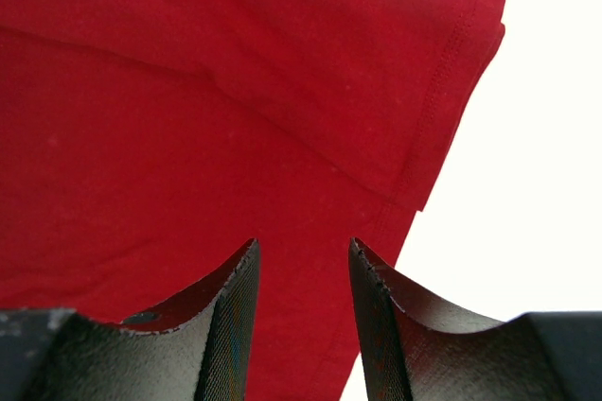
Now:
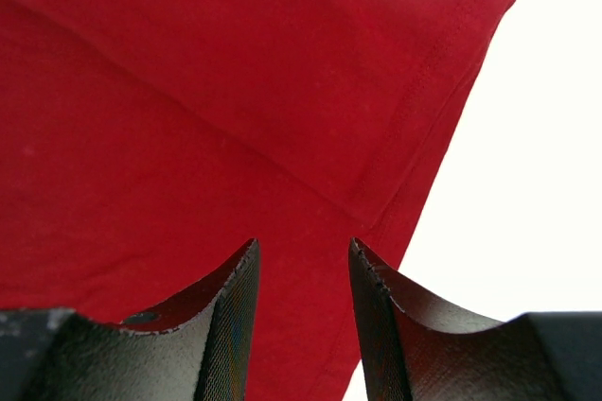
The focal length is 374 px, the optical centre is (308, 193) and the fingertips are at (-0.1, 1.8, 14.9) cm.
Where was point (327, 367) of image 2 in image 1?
[330, 353]
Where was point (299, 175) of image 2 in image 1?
[303, 164]
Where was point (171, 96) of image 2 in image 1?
[185, 89]
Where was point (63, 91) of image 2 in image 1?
[86, 86]
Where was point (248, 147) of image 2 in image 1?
[256, 137]
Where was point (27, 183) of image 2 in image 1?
[50, 171]
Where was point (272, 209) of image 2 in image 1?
[277, 197]
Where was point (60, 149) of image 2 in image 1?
[80, 140]
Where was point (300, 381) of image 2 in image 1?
[303, 367]
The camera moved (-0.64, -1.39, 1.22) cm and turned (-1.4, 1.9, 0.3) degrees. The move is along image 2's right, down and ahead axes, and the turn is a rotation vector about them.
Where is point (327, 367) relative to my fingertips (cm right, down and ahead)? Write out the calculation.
Match in image 1: (330, 353)
Lens distortion: small
Corrected for the turn = (330, 353) rotated by (1.4, -1.9, -0.3) degrees = (318, 342)
Shift in y = 342 − 367 = -25 px
Pixels from centre = 342 − 193 = 149 px
Depth = (focal length × move down − pixels from centre × move ahead) ÷ shift = (374 × (-1.39) − 149 × 1.22) ÷ (-25) = (-519.86 − 181.78) ÷ (-25) = -701.64 ÷ (-25) = 28.1 cm
Right of the camera = (x − centre x) × depth ÷ focal length = (327 − 308) × 28.1 ÷ 374 = 1.4 cm
Down from the camera = (y − centre y) × depth ÷ focal length = (367 − 193) × 28.1 ÷ 374 = 13.1 cm
From the fingertips = (right, down, depth) − fingertips = (1.4, 13.1, 28.1) − (-0.1, 1.8, 14.9) = (1.5, 11.3, 13.2) cm
Would the fingertips close on that exact spot? no
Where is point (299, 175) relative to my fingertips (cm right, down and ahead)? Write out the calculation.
Match in image 1: (303, 164)
Lens distortion: small
Corrected for the turn = (303, 164) rotated by (1.4, -1.9, -0.3) degrees = (290, 155)
Shift in y = 155 − 175 = -20 px
Pixels from centre = 155 − 193 = -38 px
Depth = (focal length × move down − pixels from centre × move ahead) ÷ shift = (374 × (-1.39) − (-38) × 1.22) ÷ (-20) = (-519.86 − (-46.36)) ÷ (-20) = -473.5 ÷ (-20) = 23.7 cm
Right of the camera = (x − centre x) × depth ÷ focal length = (299 − 308) × 23.7 ÷ 374 = -0.6 cm
Down from the camera = (y − centre y) × depth ÷ focal length = (175 − 193) × 23.7 ÷ 374 = -1.1 cm
From the fingertips = (right, down, depth) − fingertips = (-0.6, -1.1, 23.7) − (-0.1, 1.8, 14.9) = (-0.5, -2.9, 8.8) cm
Would the fingertips close on that exact spot? no
